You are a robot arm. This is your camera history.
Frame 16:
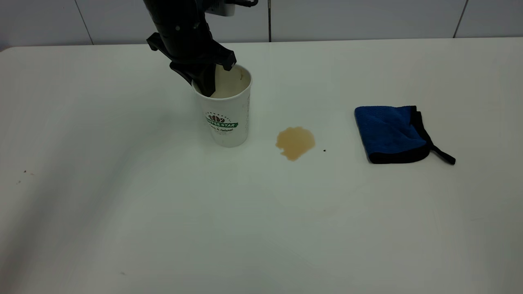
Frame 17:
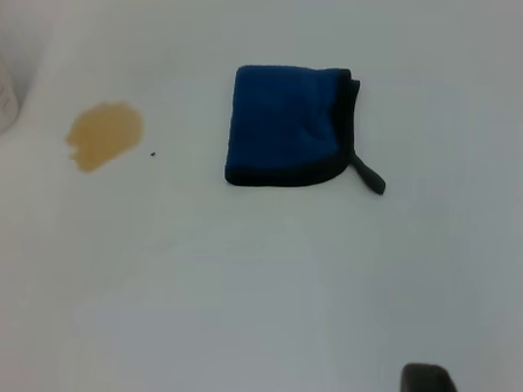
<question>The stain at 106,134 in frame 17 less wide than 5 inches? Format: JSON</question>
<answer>{"value": true}</answer>
